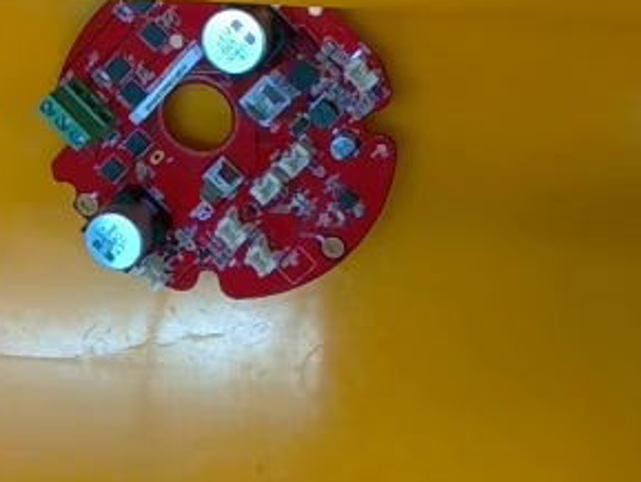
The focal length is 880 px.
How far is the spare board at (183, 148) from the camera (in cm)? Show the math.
Actual size: about 8.6 cm
Endpoints: (65, 142), (395, 159)
Apparent size = sqrt((395 - 65)^2 + (159 - 142)^2) = 330 px
Depth = focal length * actual size / apparent size = 880 * 8.6 / 330 = 22.9 cm
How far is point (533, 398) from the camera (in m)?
0.279
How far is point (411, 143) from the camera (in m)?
0.241
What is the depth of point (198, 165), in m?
0.234
